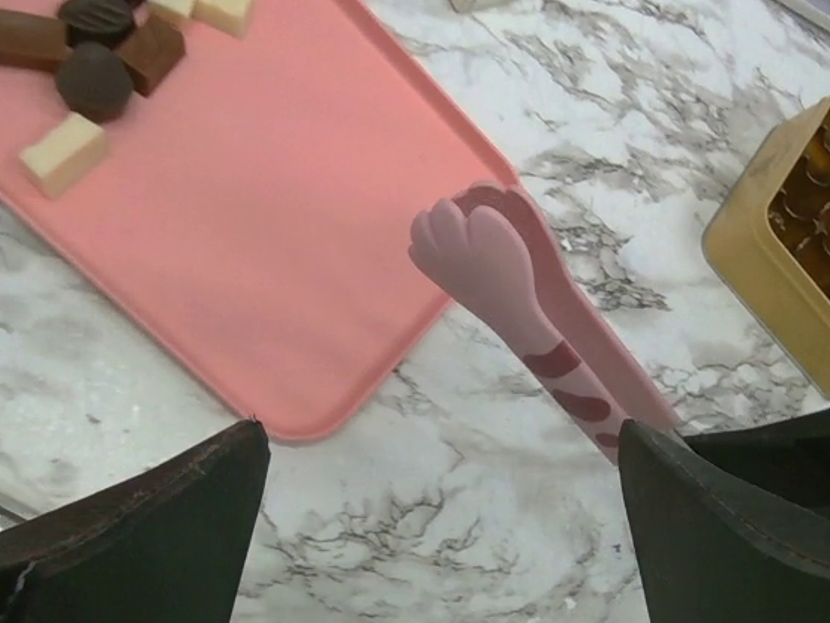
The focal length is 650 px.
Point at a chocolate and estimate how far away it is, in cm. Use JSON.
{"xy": [93, 78], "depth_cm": 29.5}
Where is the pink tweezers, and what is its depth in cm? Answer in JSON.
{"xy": [486, 247], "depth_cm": 20.5}
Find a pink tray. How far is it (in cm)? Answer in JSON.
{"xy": [234, 225], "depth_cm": 33.1}
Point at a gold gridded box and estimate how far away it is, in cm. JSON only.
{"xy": [829, 235], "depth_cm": 49.9}
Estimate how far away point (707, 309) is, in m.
0.474
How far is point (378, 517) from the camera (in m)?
0.337
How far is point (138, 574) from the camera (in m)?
0.091
